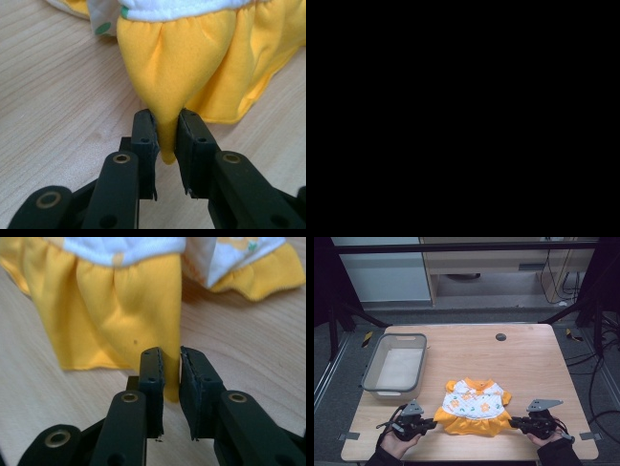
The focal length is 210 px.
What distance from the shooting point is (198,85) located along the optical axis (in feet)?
0.305

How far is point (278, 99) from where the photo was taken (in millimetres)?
168

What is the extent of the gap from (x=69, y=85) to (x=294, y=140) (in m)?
0.168

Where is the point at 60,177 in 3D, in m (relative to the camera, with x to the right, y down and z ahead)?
(-0.055, 0.037, 0.121)

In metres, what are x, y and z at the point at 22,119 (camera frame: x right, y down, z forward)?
(-0.085, 0.003, 0.130)

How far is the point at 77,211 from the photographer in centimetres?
6.1

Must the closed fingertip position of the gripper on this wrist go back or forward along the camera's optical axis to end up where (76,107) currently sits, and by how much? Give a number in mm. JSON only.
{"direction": "forward", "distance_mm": 25}

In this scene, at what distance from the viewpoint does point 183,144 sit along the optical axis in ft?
0.284

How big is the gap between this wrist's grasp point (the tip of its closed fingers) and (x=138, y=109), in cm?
3.7

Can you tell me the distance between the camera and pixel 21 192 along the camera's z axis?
0.374 ft

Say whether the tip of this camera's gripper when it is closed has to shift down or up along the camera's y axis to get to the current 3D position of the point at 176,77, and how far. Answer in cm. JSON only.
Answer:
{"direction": "up", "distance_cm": 2.3}

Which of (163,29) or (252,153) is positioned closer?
(163,29)

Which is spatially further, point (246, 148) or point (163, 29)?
point (246, 148)

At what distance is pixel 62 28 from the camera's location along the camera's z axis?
0.163 m

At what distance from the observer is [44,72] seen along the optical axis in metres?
0.145

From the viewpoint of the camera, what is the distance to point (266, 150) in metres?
0.149

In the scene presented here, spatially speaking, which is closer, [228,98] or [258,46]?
[228,98]

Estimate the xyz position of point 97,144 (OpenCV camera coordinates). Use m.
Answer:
(-0.035, 0.019, 0.132)

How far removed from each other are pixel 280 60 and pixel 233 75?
3.63 inches

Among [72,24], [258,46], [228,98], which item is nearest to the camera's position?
[228,98]

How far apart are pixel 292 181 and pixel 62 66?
179 mm

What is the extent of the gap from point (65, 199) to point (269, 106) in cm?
16.0

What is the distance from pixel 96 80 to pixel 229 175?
115mm

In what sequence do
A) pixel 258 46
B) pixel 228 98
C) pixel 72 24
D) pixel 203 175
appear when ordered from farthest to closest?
pixel 72 24, pixel 258 46, pixel 228 98, pixel 203 175

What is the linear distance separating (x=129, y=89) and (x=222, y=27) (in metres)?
0.082

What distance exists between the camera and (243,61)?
0.103 meters

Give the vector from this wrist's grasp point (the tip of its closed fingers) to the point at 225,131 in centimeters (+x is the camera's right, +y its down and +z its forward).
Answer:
(4.7, 0.4, 3.6)
